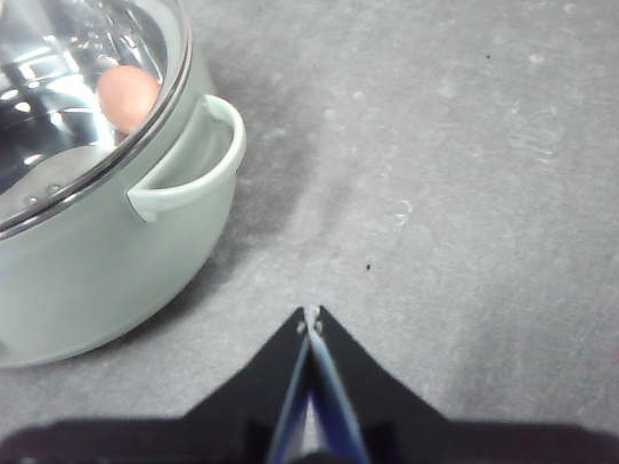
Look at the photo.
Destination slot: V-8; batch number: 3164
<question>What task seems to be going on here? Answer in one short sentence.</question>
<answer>The robot seems to be putting an egg into a pot or taking it out.</answer>
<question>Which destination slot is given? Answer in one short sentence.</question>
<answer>The destination slot is V-8.</answer>
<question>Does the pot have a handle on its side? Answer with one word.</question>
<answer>Yes</answer>
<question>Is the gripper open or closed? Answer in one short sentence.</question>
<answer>The gripper is closed.</answer>
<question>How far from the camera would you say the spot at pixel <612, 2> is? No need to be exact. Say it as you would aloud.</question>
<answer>forty-seven centimetres</answer>
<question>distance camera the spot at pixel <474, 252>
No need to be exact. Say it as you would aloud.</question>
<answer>thirty-four centimetres</answer>
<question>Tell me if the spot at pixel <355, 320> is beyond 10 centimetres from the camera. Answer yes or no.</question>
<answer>yes</answer>
